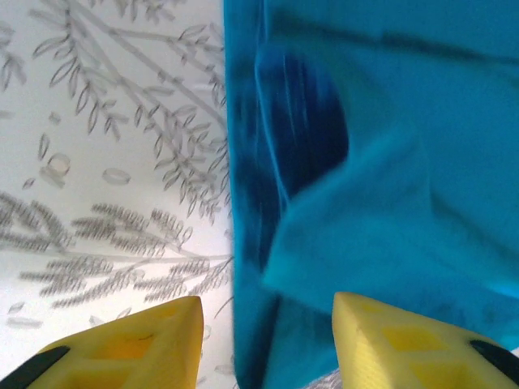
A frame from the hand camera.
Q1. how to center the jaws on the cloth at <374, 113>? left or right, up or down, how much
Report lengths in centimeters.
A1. right by 4.4 cm / up by 4.6 cm

